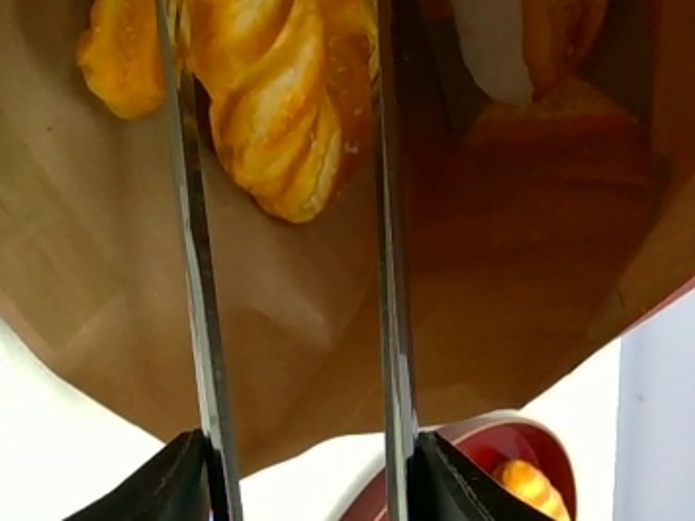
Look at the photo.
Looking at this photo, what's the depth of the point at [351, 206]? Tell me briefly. Around 35.0 cm.
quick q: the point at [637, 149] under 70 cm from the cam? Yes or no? yes
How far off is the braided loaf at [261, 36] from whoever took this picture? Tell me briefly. Its depth is about 24.9 cm.
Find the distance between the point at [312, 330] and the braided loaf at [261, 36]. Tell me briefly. That's roughly 11.9 cm.
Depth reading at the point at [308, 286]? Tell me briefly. Somewhere near 32.4 cm.
